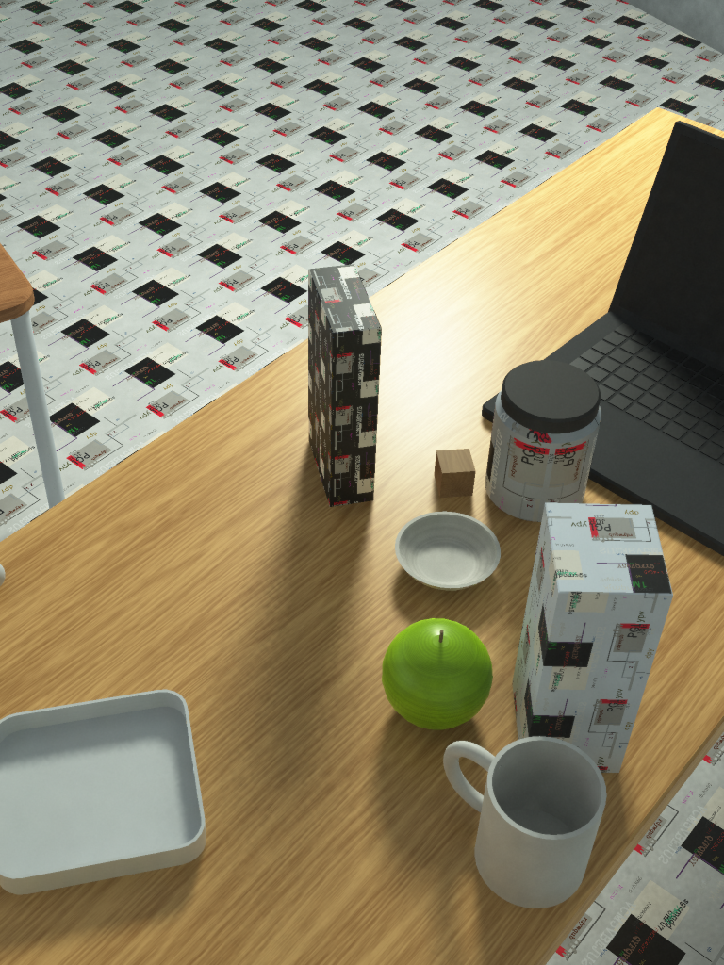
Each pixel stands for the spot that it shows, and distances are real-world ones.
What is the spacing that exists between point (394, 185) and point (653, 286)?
180.6 cm

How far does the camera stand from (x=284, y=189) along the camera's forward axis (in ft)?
9.367

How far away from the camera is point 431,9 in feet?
11.916

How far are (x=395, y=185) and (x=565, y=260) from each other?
5.478 feet

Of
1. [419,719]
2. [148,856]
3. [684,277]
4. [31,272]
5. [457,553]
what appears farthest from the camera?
[31,272]

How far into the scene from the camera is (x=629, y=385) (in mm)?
1116

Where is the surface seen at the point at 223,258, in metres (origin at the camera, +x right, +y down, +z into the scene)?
(-0.297, -0.482, 2.639)

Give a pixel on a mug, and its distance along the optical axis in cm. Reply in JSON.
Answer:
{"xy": [539, 803], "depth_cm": 79.8}

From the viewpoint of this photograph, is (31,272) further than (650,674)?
Yes

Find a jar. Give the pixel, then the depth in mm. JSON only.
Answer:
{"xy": [542, 438], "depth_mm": 937}

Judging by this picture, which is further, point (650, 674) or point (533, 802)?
point (650, 674)

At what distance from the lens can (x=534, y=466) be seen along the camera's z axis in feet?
3.133

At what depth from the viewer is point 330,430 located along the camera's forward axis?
3.128ft

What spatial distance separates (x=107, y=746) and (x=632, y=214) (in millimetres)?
853

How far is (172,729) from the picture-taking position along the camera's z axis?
84.2 cm

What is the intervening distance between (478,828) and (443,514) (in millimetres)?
285

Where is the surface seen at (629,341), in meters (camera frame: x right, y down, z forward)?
(0.254, -0.134, 1.165)

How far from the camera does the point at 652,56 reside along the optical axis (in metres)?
3.442

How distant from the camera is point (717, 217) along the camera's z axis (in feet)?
3.633
